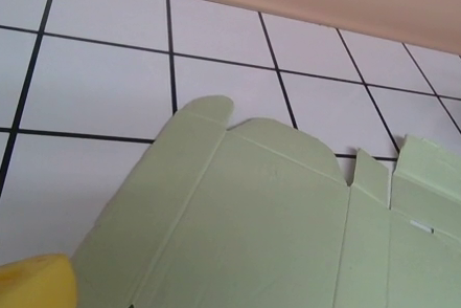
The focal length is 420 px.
Operator: Please estimate how far the card located at (x=285, y=270) lies ahead of the gripper tips along its pointing axis.
Robot: Approximately 118 millimeters
Operator: How far across, left or right, is the card located at (x=285, y=270) from the jaws?
Robot: Right 6 millimeters
